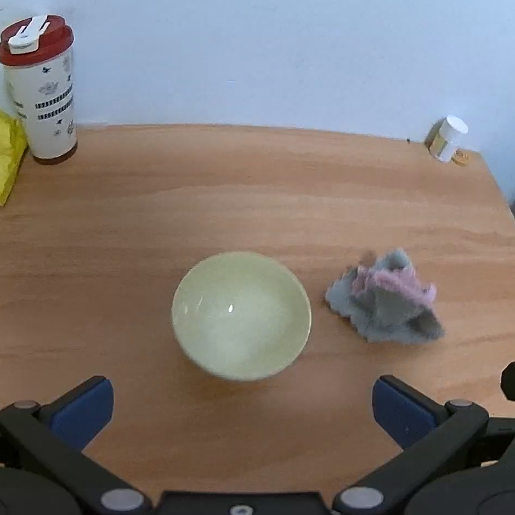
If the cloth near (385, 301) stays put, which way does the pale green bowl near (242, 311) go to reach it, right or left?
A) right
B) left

A) right

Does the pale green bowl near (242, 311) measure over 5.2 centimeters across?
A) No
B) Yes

B) Yes

